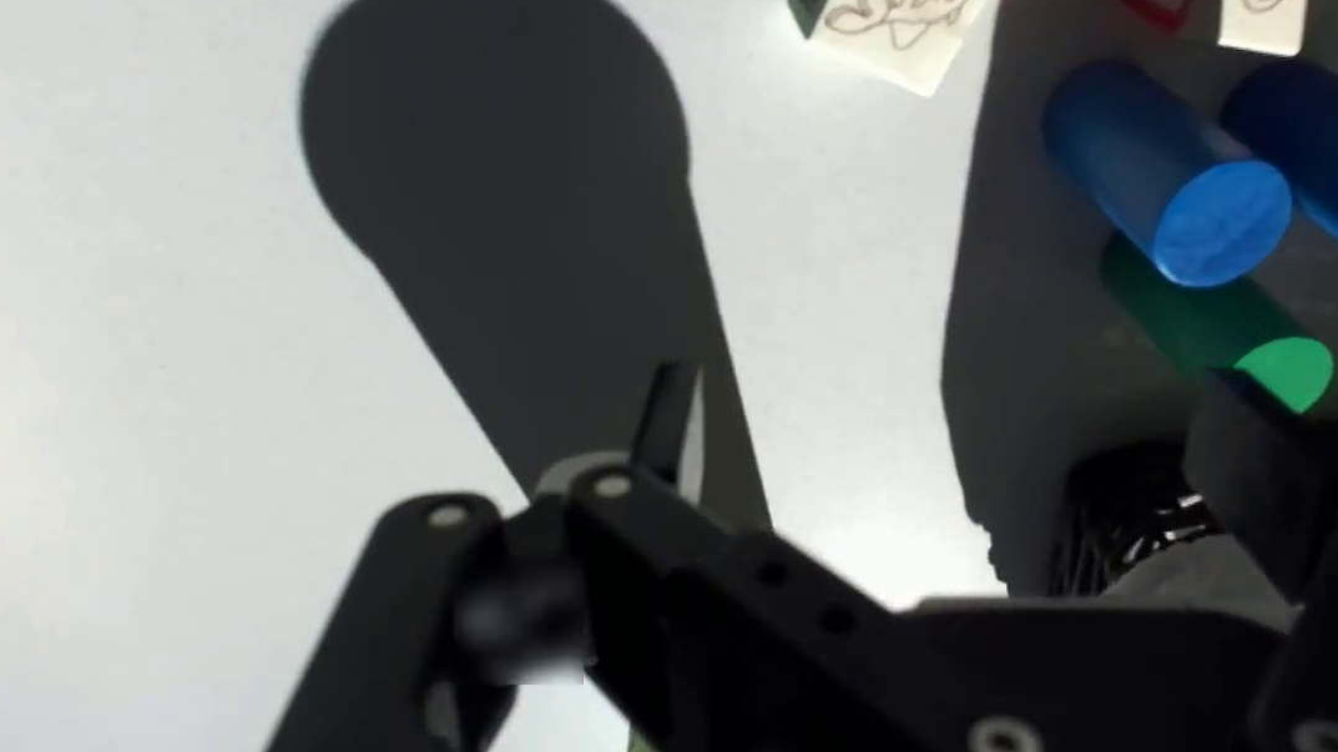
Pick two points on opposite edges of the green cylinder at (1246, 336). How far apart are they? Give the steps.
Physical size ≈ 5.7 cm
Opposite edges: (1111, 292), (1333, 365)
Size in the image = √((1333 − 1111)² + (365 − 292)²) = 234 px
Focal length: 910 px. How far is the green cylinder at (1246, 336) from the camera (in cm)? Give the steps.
Depth = focal length × physical size / size in the image = 910 × 5.7 / 234 = 22.2 cm
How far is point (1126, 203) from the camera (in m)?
0.194
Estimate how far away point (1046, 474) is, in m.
0.305
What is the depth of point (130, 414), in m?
0.245
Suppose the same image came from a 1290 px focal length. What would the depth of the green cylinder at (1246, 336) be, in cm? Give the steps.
Depth = focal length × physical size / size in the image = 1290 × 5.7 / 234 = 31.4 cm
